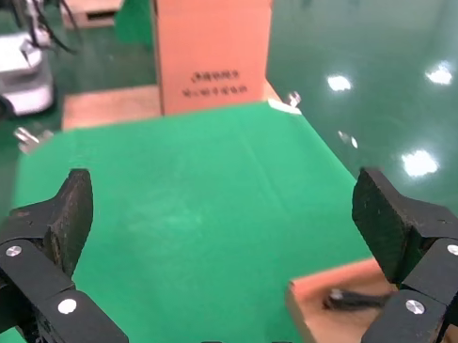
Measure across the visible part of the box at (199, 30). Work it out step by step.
Real size ~ 39.0 cm
Edges: (154, 34), (269, 24)
Apparent size = sqrt((269 - 154)**2 + (34 - 24)**2) = 115 px
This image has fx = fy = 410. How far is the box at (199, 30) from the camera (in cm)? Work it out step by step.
Depth = focal length * real size / apparent size = 410 * 39.0 / 115 = 139.0 cm
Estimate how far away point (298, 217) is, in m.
0.66
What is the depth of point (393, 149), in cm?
170.6
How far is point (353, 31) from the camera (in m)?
2.58
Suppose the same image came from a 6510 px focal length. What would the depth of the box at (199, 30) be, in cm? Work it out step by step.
Depth = focal length * real size / apparent size = 6510 * 39.0 / 115 = 2207.7 cm
